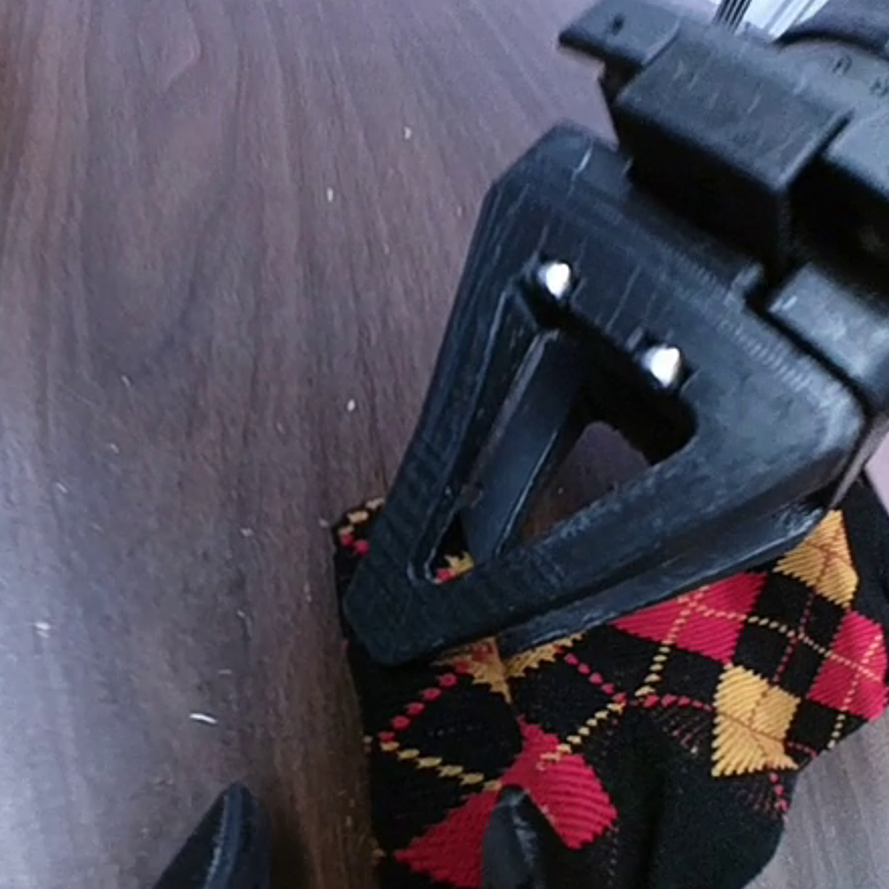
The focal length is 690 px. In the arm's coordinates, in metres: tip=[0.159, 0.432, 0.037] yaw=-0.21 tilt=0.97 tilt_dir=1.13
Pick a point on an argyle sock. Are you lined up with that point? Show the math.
Argyle sock: at (660, 732)
Going straight down, the gripper lands at: (329, 815)
Offset right in the picture ≈ 0.066 m
Offset up in the picture ≈ 0.012 m
Picture right, in the arm's axes = (cos(yaw), sin(yaw)) = (cos(-0.21), sin(-0.21)) = (0.978, -0.208)
Picture up, in the arm's axes = (-sin(yaw), cos(yaw)) = (0.208, 0.978)
Move = offset right * picture right + offset up * picture up = 0.066 * (0.978, -0.208) + 0.012 * (0.208, 0.978) = (0.067, -0.002) m
Target = tip + move = (0.159, 0.432) + (0.067, -0.002) = (0.226, 0.430) m
Length of the move = sqrt(0.067^2 + (-0.002)^2) = 0.067 m
Lined up (within 0.02 m)? 0.067 >= 0.02, so no
